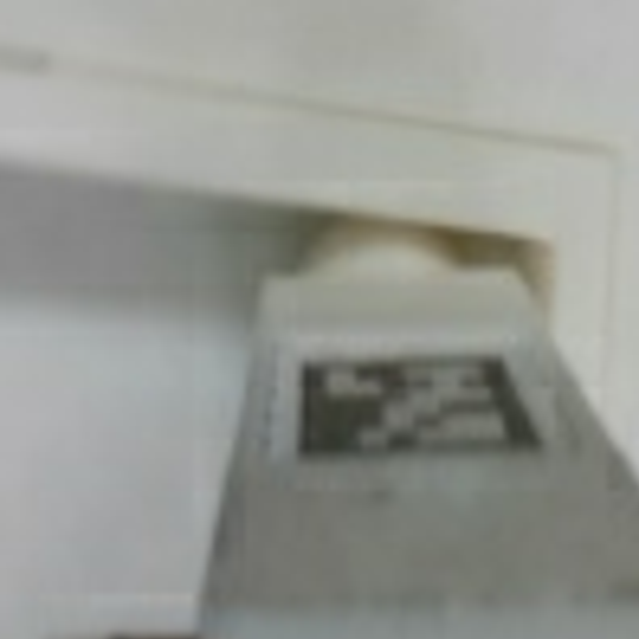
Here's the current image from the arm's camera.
Q: Which is at a greater distance from the camera, the spot at <16, 442> or the point @ <384, 254>?
A: The spot at <16, 442>
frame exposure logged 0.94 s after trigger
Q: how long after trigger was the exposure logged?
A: It was logged 0.94 s after trigger.
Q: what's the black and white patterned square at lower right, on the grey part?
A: a fiducial-style marker
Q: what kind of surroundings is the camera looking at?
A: Plain white surfaces with a raised white frame or edge around a recess.
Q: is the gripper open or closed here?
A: Can't tell, there's not enough of the gripper in view to say.
